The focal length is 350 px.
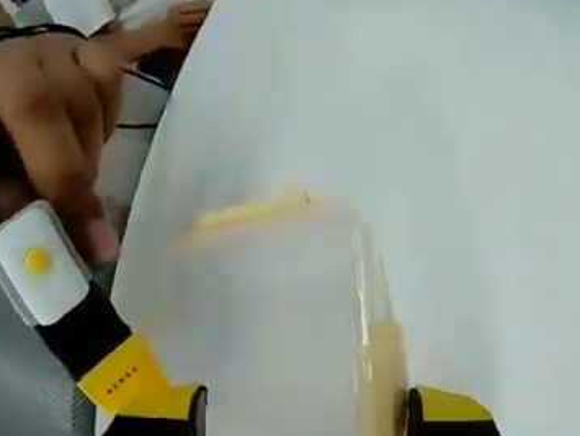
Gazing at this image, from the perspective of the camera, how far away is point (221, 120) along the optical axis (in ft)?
1.06

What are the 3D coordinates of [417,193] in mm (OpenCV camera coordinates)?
(83, -16, 215)

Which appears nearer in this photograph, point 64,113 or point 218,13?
point 64,113

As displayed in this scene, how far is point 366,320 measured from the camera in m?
0.19

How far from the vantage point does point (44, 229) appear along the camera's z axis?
0.261 feet

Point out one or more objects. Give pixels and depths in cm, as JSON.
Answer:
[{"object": "container", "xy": [263, 329], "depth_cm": 20.7}]

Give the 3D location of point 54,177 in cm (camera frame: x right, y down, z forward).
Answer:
(-7.4, -1.3, 8.9)

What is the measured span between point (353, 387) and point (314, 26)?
1.207ft

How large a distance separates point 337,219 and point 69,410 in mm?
274

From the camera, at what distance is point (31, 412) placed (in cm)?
18.8

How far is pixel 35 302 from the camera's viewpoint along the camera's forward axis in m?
0.08

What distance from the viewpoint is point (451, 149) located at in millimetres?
221

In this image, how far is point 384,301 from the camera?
18.9 cm

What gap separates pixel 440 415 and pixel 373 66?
0.29 metres

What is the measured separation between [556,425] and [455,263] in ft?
0.39

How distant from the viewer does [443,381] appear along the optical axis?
156mm

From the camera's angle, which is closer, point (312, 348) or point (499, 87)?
point (312, 348)

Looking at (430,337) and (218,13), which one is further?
(218,13)
